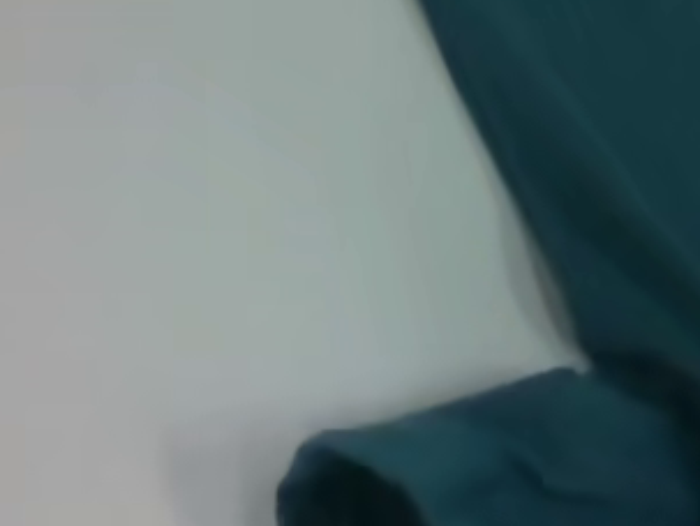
Measured from the camera, the surface at 216,393 is 0.24 m away.
From the surface at 615,128 to the surface at 132,61 it is 0.11 m.
By my estimate, the surface at 615,128 is 0.31 m from the camera.
Seen from the camera, the surface at 132,61 lies at a depth of 0.29 m.
In camera coordinates, the surface at 128,211 has a depth of 0.26 m.
